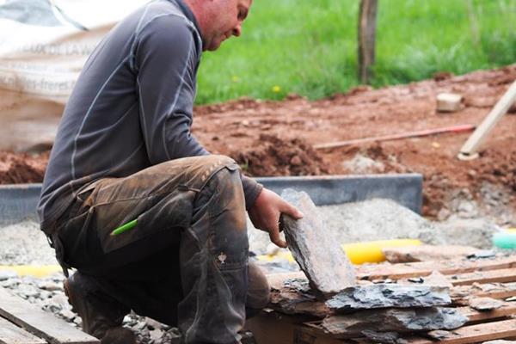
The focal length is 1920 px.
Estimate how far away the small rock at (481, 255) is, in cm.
971.7
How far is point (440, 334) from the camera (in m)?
6.915
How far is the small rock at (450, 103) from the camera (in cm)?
1644.2
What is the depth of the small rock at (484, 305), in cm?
752.9
